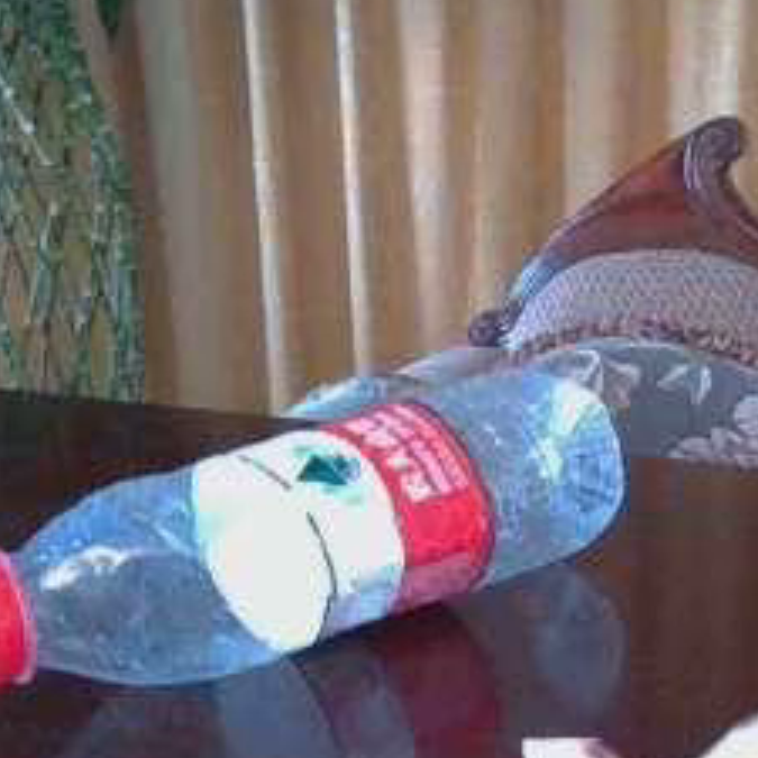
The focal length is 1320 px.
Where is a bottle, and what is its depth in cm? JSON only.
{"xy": [207, 567], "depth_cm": 32.9}
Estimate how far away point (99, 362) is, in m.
2.053
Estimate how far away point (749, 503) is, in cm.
48.5
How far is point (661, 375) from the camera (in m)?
1.490
